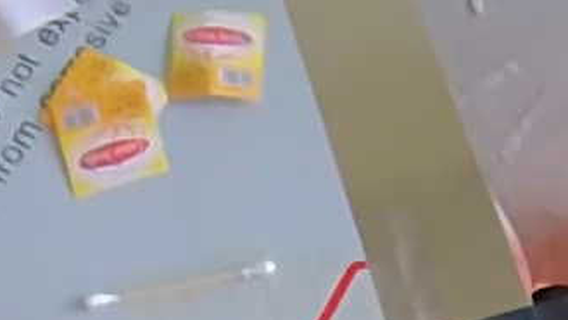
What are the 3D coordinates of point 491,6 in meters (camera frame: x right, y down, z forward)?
(0.196, -0.145, 0.996)

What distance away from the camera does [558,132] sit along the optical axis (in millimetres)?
946

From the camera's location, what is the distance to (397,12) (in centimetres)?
46.4

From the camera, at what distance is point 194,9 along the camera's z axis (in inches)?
17.91

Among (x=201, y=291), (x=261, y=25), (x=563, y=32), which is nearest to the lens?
(x=201, y=291)

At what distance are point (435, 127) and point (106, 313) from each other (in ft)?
0.52

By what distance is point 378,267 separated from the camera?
41.3 centimetres

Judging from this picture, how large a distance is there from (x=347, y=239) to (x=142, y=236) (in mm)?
81

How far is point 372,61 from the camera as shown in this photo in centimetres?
45.6

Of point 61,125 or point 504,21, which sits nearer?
point 61,125

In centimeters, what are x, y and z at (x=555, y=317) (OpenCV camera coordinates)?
(10.4, 6.0, 40.3)

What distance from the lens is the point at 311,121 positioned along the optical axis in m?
0.44

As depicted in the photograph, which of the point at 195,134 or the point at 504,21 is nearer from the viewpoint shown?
the point at 195,134

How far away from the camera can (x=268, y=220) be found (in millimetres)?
417

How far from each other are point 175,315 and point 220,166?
2.50 inches

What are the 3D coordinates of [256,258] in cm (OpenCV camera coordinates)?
(-1.1, 3.8, 41.0)

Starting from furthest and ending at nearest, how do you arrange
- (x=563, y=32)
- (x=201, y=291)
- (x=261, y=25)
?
(x=563, y=32) → (x=261, y=25) → (x=201, y=291)

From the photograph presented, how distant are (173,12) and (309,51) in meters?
0.06

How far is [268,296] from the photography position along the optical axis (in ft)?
1.32

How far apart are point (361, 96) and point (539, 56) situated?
1.854 ft

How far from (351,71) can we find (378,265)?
9.0 centimetres

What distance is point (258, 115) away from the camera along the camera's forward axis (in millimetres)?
435
